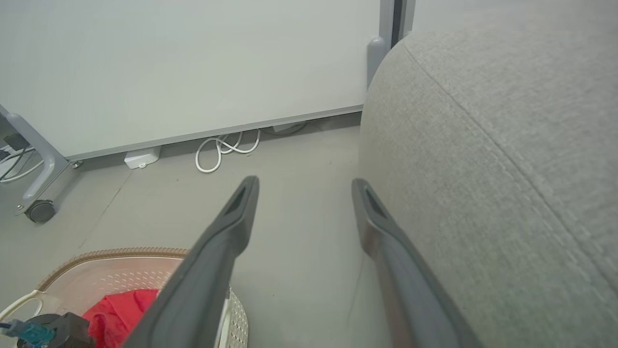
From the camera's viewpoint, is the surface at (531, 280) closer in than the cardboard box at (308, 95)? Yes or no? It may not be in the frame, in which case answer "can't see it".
can't see it
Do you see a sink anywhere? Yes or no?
No.
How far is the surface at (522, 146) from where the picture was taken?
That's 0.110 m.
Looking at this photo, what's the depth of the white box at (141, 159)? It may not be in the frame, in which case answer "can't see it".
Estimated at 0.712 m.
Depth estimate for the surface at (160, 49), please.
Around 0.503 m.
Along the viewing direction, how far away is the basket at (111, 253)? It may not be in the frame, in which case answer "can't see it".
Close to 0.326 m.
